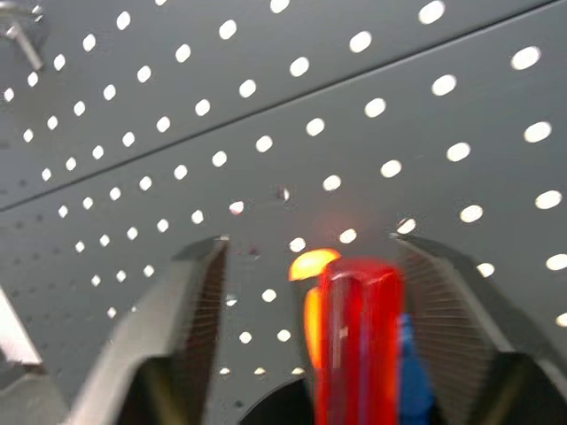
<question>If I drew a straight line from the surface at <503, 104> to the surface at <550, 272>, how long would it be (centimeters)?</question>
<answer>Approx. 6.5 cm.</answer>
<question>Which has the lower depth value, the surface at <56, 19> or the surface at <33, 279>?</question>
<answer>The surface at <56, 19>.</answer>
<question>depth of the surface at <550, 272>
I need it in centimeters.</question>
<answer>Approx. 12.9 cm.</answer>
<question>Which one's further back, the surface at <429, 289> or the surface at <518, 220>?</question>
<answer>The surface at <518, 220>.</answer>
<question>distance from camera to the surface at <503, 104> (centimeters)?</question>
<answer>Approx. 11.8 cm.</answer>
<question>the surface at <328, 197> further than 7.4 cm from cam</question>
<answer>Yes.</answer>
